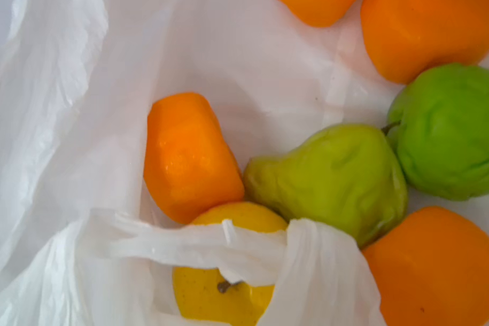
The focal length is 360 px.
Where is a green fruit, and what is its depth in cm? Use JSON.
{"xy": [468, 124], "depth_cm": 17.5}
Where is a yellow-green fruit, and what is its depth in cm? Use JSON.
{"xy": [237, 307], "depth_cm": 18.0}
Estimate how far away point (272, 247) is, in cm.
15.3
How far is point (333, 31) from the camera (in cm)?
25.4
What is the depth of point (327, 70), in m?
0.251
